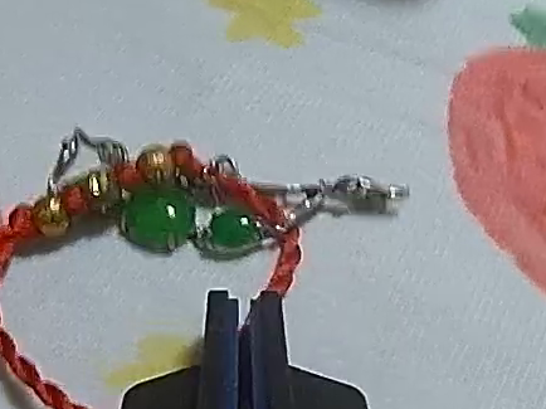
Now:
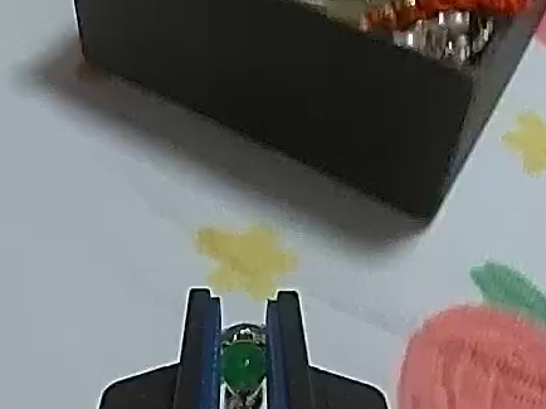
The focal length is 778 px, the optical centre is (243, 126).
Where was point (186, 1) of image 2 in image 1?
out of view
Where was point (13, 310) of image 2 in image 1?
[7, 78]
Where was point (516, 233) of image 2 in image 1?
out of view
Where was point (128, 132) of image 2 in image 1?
out of view
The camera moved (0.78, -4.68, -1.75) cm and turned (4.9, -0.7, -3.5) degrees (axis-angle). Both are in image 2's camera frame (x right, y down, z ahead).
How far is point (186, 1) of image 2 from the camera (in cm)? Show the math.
Match in image 1: out of view, so can't triangulate
Depth by eye: about 21.1 cm
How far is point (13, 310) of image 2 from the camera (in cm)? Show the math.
Match in image 1: (7, 78)
Lens distortion: too large to triangulate
Depth by eye: about 19.0 cm
